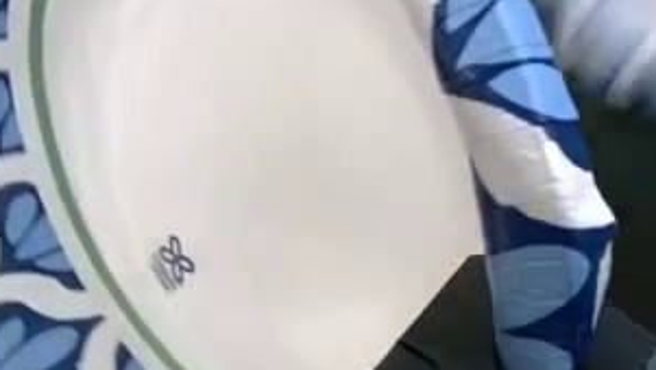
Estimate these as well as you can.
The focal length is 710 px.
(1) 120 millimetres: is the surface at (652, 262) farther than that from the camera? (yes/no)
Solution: yes
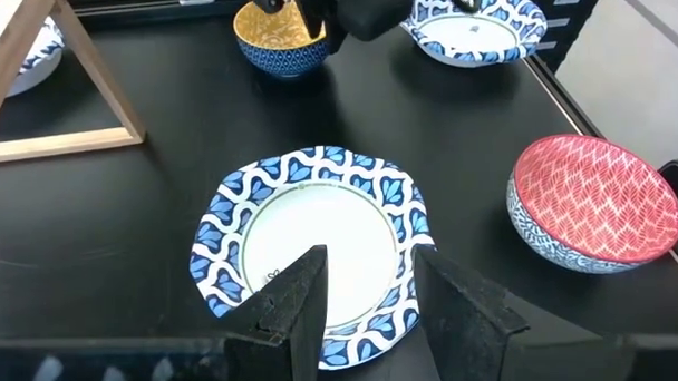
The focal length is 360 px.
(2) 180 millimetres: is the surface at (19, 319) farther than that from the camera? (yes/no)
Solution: yes
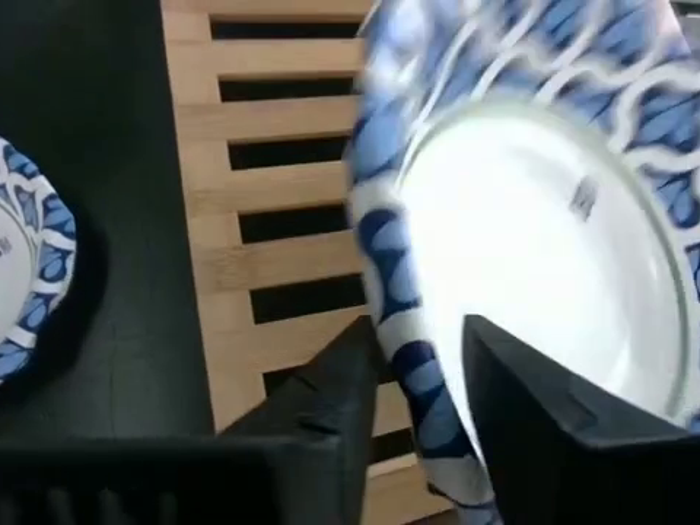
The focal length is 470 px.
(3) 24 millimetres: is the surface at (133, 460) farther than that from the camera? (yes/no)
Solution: yes
